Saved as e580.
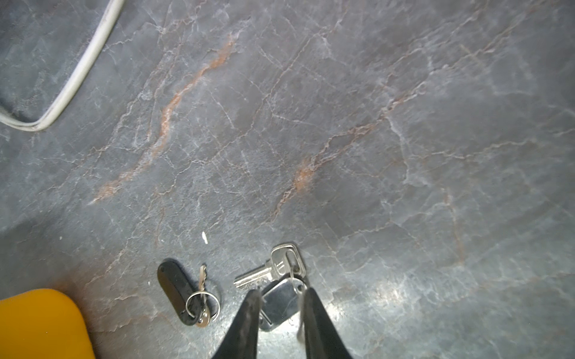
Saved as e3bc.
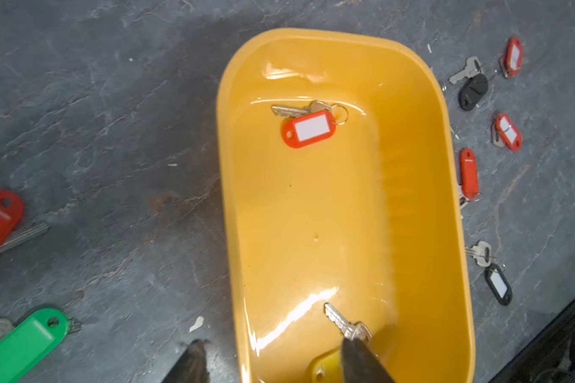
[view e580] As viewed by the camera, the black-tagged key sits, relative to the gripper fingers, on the left.
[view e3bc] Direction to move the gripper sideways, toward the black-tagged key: right.
